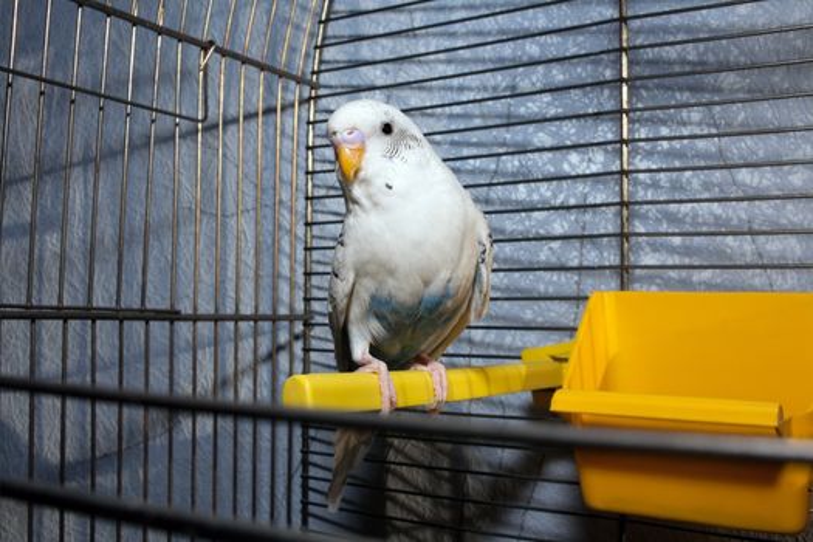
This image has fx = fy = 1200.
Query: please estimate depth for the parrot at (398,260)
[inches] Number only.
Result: 18.9
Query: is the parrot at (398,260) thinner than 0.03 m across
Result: nope
